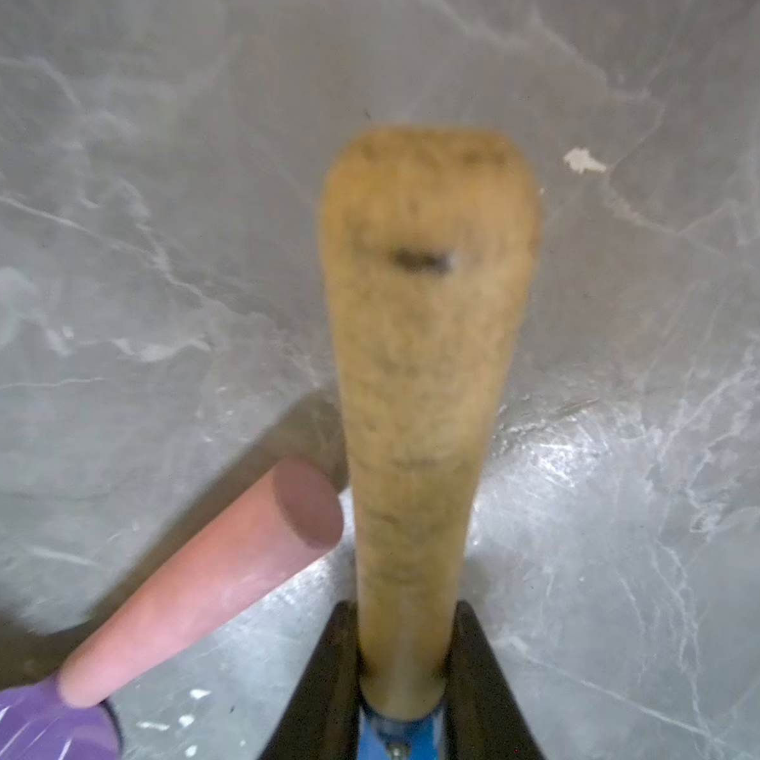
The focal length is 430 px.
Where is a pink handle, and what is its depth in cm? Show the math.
Position in the image: (276, 529)
Endpoints: (169, 558), (224, 622)
Size in pixels = sqrt((224 - 169)^2 + (622 - 558)^2) = 84 px
Physical size: about 2.2 cm
Depth = focal length * physical size / size in pixels = 430 * 2.2 / 84 = 11.3 cm
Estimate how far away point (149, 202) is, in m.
0.112
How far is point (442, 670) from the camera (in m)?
0.078
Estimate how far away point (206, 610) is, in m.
0.116
